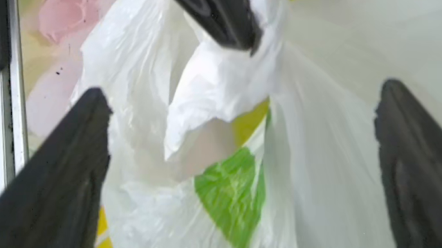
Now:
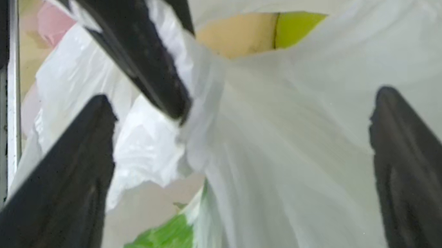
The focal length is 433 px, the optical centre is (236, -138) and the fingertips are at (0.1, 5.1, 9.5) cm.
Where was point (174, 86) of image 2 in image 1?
[246, 18]
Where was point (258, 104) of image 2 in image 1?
[301, 46]
